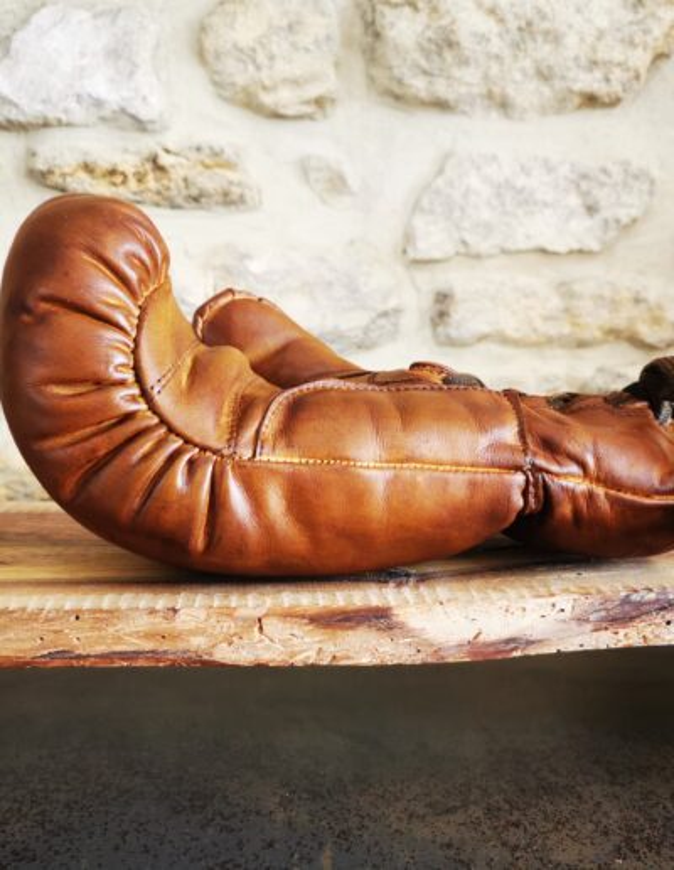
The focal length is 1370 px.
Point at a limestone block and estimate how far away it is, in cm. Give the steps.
Pixel: (524, 206)
Endpoints: (411, 216), (652, 193)
Apparent size = sqrt((652 - 411)^2 + (216 - 193)^2) = 242 px
Physical size ≈ 16.5 cm
Depth = focal length * physical size / apparent size = 1370 * 16.5 / 242 = 93.4 cm
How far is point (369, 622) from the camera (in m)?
0.57
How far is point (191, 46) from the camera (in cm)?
87.2
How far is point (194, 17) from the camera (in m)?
0.87
